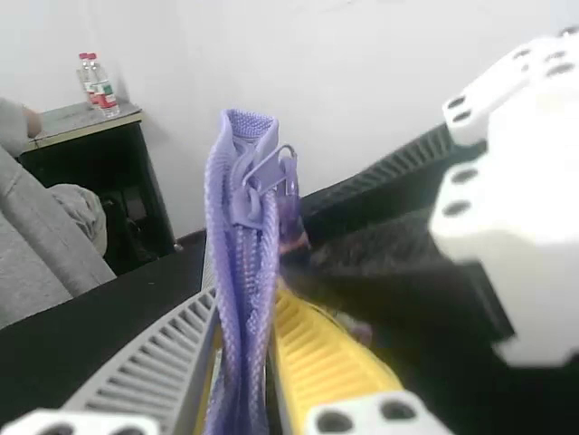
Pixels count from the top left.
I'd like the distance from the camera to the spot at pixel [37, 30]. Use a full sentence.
The range from the camera to the spot at pixel [37, 30] is 137.8 centimeters.
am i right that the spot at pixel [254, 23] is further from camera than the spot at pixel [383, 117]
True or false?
true
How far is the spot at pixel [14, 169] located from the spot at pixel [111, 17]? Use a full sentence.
The vector from the spot at pixel [14, 169] to the spot at pixel [111, 17] has a length of 111.9 centimeters.
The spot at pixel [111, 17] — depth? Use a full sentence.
The depth at the spot at pixel [111, 17] is 143.8 centimeters.
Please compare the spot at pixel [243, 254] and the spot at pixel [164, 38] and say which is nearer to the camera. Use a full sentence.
In the comparison between the spot at pixel [243, 254] and the spot at pixel [164, 38], the closer to the camera is the spot at pixel [243, 254].
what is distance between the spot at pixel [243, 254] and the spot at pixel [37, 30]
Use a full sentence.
The segment joining the spot at pixel [243, 254] and the spot at pixel [37, 30] has a length of 162.1 centimeters.
